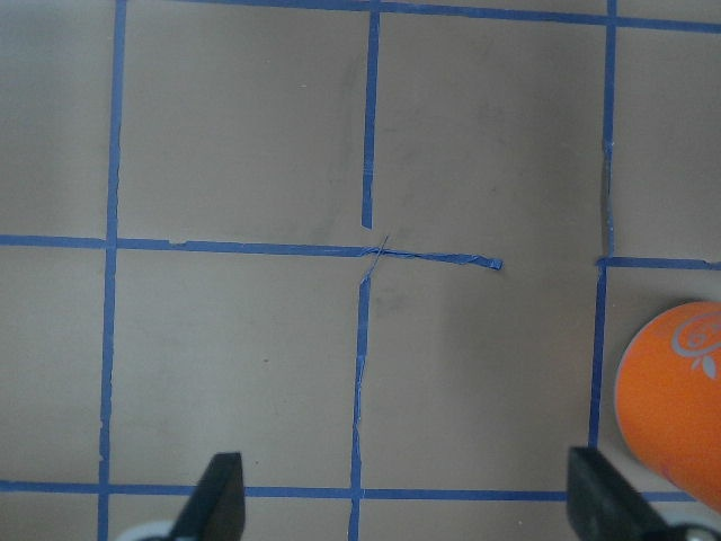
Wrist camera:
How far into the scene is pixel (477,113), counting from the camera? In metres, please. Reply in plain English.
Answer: The estimated depth of pixel (477,113) from the camera is 0.51 m.
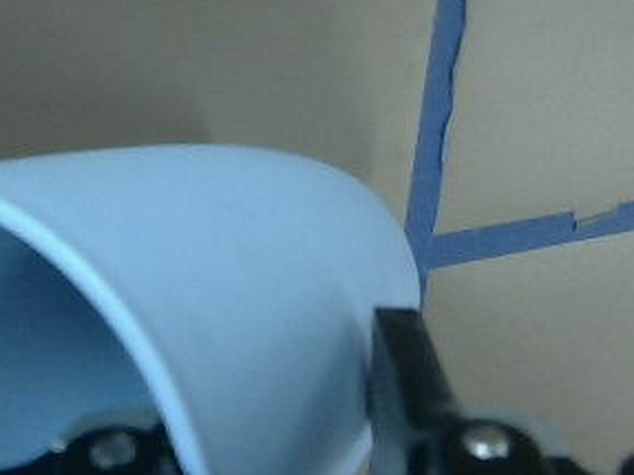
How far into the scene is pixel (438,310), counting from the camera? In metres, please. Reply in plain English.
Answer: The estimated depth of pixel (438,310) from the camera is 0.28 m.
